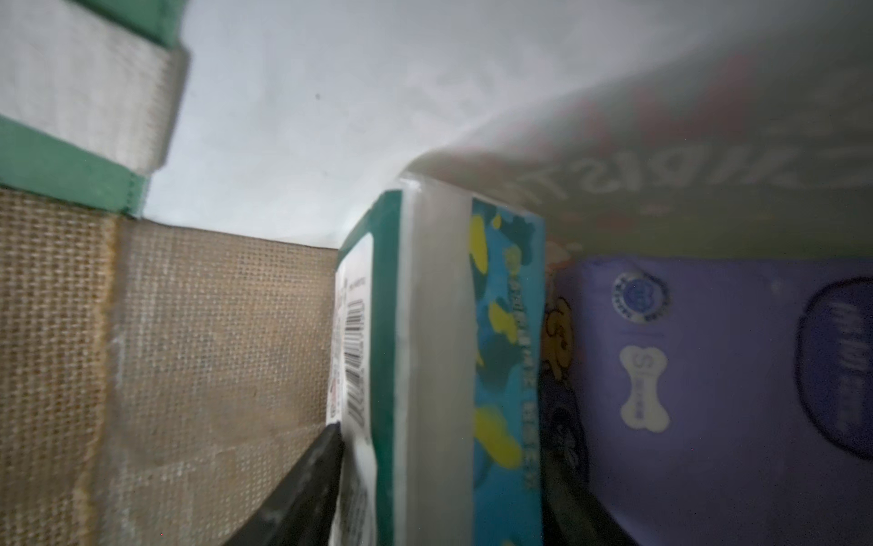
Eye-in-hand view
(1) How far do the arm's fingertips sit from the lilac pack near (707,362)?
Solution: About 83 mm straight-line.
